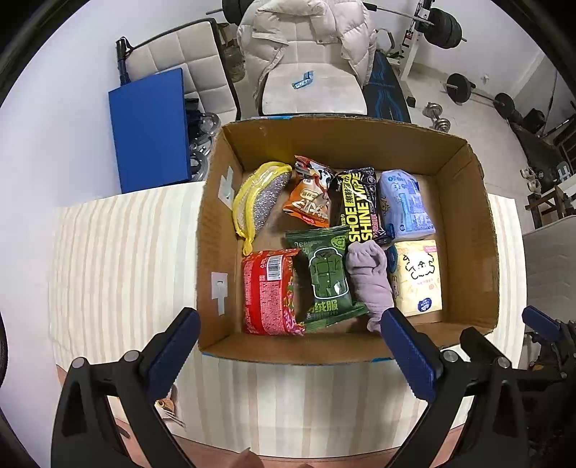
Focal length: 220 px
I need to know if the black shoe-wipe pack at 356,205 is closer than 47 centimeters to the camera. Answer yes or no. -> Yes
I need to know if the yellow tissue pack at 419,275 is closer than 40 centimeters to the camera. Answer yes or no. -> Yes
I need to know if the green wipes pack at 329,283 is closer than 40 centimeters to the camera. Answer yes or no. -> Yes
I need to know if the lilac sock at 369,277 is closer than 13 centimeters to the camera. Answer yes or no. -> No
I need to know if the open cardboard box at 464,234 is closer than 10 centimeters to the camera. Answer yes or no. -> No
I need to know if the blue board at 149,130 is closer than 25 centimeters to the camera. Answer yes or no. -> No
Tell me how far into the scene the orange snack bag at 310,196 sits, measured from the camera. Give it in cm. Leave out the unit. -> 26.3
